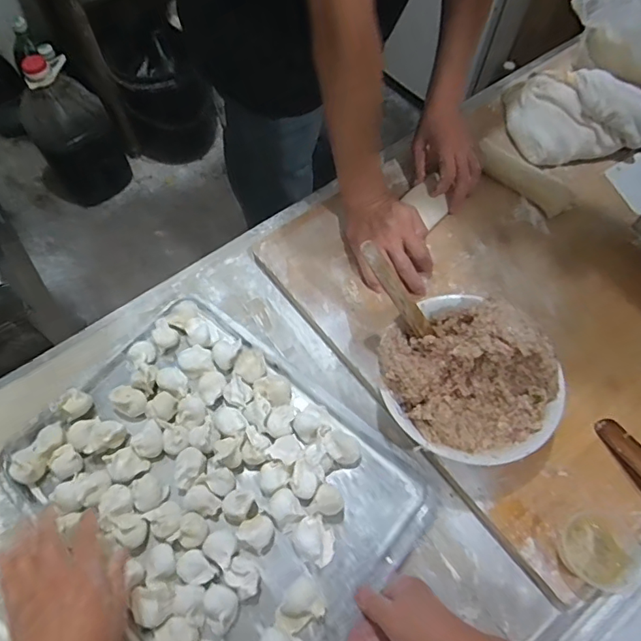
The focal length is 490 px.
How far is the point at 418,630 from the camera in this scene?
425 millimetres

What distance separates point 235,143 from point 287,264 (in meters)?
0.338

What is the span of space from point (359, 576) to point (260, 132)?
693mm

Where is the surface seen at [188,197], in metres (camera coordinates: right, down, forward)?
(-0.483, -0.446, 1.738)

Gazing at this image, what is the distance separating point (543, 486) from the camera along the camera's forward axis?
0.553 meters

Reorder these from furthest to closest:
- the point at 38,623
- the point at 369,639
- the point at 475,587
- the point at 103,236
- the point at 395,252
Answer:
the point at 103,236 > the point at 395,252 > the point at 475,587 > the point at 369,639 > the point at 38,623

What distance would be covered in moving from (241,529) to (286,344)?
0.790 feet

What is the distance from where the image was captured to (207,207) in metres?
1.710

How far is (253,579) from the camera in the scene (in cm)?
49.4

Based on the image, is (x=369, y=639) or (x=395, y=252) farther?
(x=395, y=252)

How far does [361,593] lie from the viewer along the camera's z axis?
487 millimetres

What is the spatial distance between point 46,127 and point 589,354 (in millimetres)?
1563

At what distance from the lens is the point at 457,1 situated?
670 mm

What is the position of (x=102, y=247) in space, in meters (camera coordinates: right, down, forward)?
(-0.765, -0.255, 1.658)

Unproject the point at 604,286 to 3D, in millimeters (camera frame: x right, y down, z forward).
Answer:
(376, -45, 674)

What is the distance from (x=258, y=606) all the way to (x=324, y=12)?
0.609m

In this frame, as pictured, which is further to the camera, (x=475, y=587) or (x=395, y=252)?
(x=395, y=252)

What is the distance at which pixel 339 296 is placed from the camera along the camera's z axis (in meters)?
0.665

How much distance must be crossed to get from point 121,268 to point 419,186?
120.8cm

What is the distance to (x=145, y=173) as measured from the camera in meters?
1.793

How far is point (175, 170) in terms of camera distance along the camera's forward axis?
1793mm

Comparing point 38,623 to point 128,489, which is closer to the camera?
point 38,623

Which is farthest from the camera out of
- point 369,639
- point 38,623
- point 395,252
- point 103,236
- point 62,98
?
point 103,236
